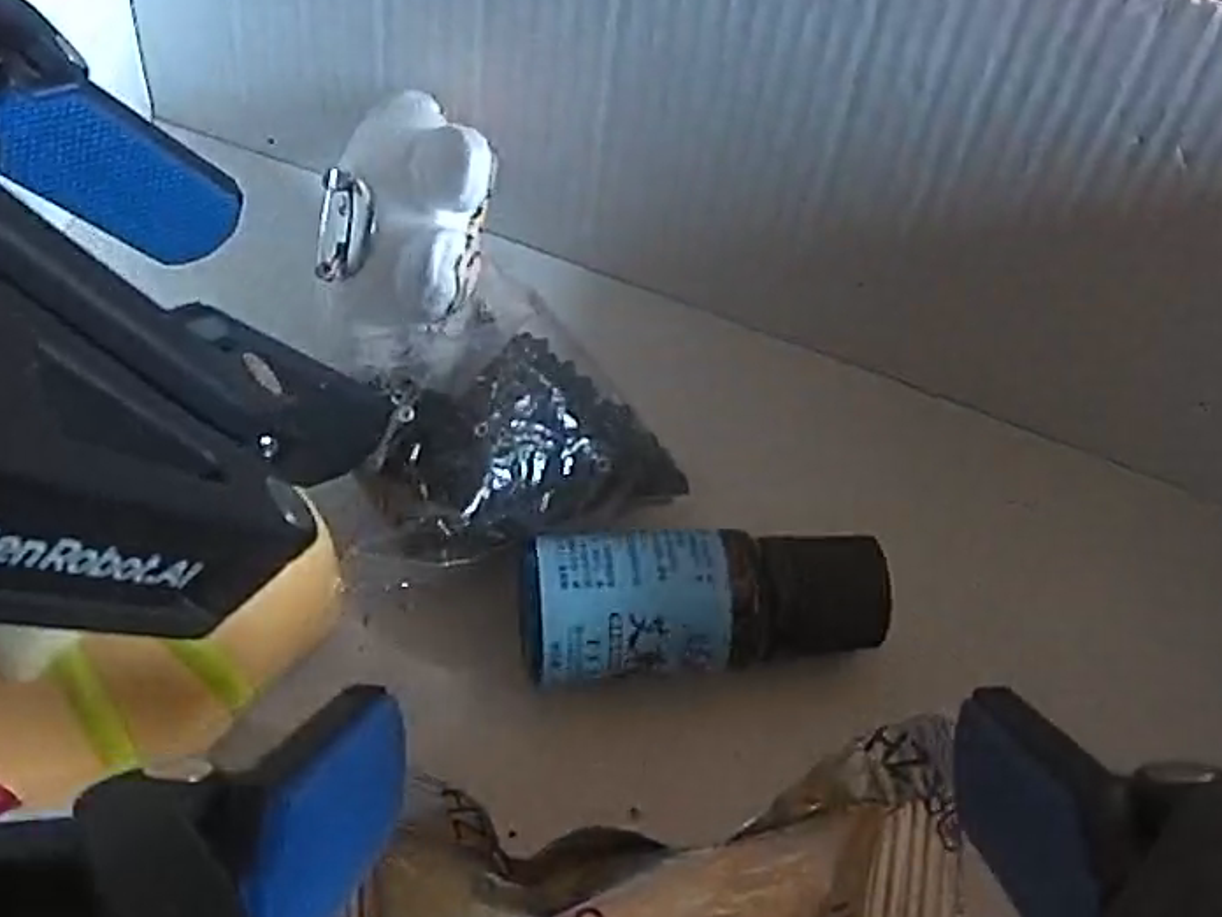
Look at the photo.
From the image, estimate how long the dark bottle @ <610, 606> really is.
2.4 inches.

Measure the width of the dark bottle @ <610, 606> from the image.
0.9 inches.

Measure the straight-line distance from the box @ <1215, 385> to the dark bottle @ <610, 606>.
4.7 inches.

Camera distance of the dark bottle @ <610, 606>?
8.1 inches.

